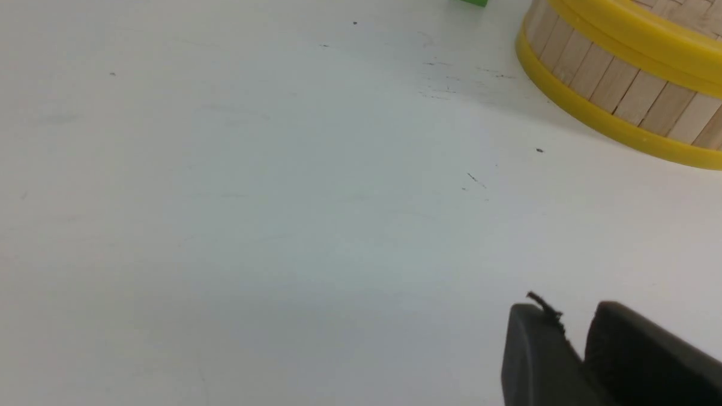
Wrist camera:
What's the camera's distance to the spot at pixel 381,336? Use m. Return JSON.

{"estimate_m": 0.250}

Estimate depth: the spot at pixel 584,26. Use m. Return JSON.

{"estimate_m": 0.404}

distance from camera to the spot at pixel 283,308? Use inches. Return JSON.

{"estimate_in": 9.9}

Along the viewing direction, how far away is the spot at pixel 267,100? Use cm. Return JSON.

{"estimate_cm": 36.7}

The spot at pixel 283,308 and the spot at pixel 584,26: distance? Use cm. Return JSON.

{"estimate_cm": 31.0}

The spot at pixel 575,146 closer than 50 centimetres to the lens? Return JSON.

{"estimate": true}

